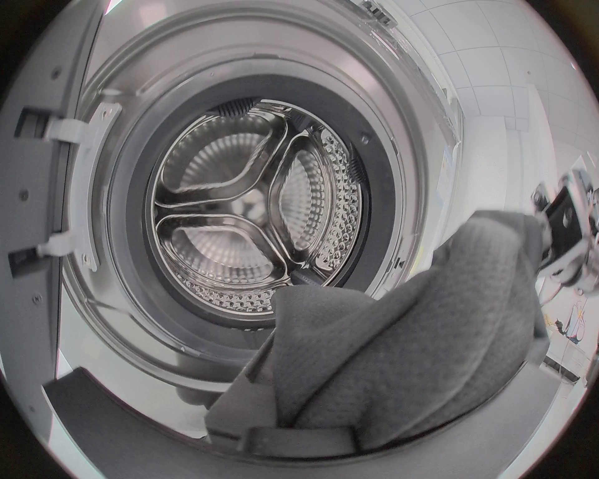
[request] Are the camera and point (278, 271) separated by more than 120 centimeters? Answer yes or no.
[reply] No
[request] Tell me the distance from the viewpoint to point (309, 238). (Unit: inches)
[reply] I'd estimate 20.5 inches.
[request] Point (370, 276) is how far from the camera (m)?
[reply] I'd say 0.226 meters.
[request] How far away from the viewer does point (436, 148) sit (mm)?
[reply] Maybe 199 millimeters.
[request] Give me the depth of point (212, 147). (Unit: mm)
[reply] Approximately 332 millimeters.
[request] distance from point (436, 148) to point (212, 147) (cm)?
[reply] 46.5 centimeters
